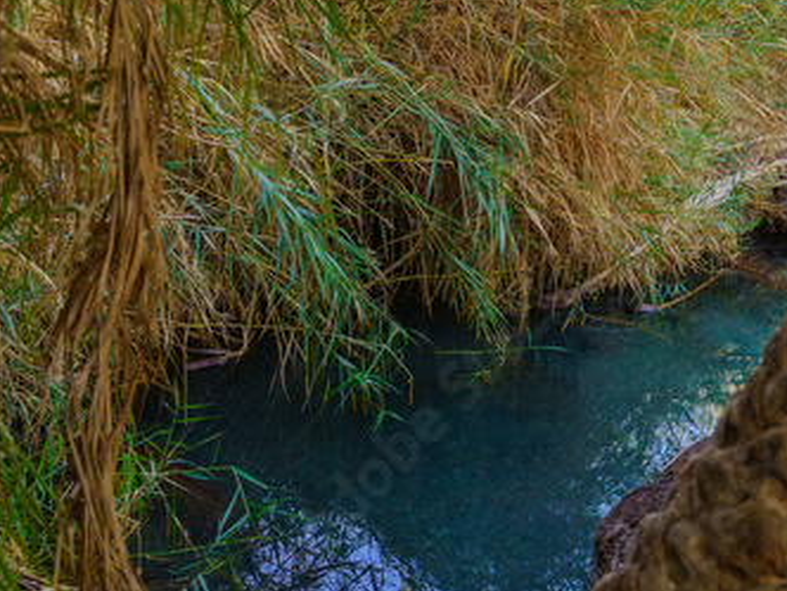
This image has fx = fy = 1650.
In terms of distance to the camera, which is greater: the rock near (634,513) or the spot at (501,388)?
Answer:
the spot at (501,388)
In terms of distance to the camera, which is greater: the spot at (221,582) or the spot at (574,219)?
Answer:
the spot at (574,219)
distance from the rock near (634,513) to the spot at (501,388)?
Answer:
1.86 m
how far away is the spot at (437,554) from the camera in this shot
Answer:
5.34 m
